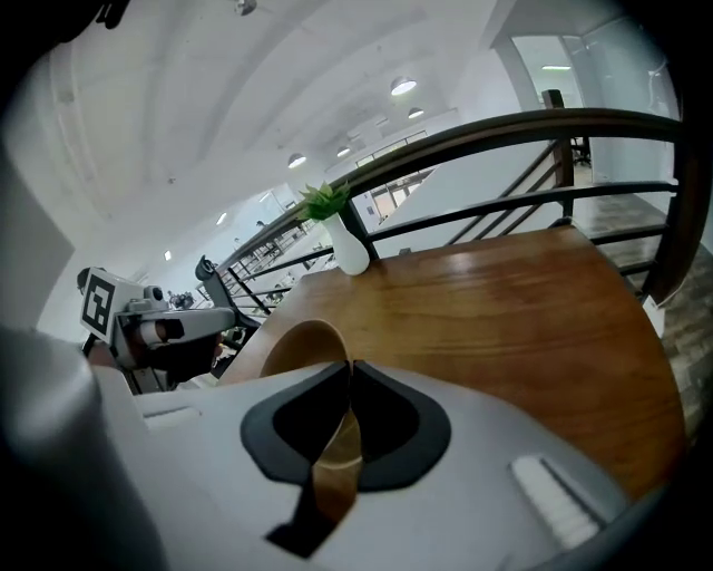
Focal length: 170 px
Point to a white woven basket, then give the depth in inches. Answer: White woven basket not found.
